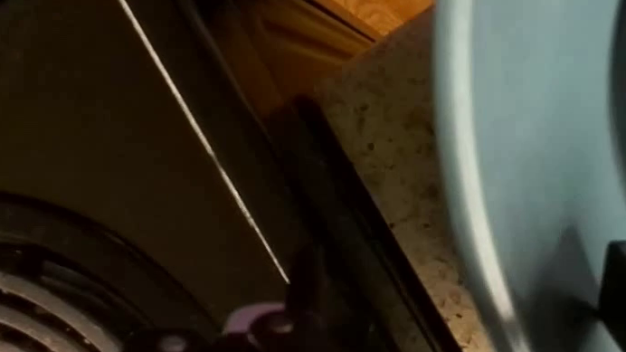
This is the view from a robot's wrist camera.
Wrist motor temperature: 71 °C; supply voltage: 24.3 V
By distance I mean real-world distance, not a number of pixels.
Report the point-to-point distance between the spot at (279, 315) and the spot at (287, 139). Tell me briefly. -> It comes to 4.1 inches.
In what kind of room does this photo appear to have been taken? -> Kitchen
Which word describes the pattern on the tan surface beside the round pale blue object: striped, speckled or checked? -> Speckled
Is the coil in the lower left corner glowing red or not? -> The coil is not glowing red.
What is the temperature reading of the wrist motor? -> 71 °C
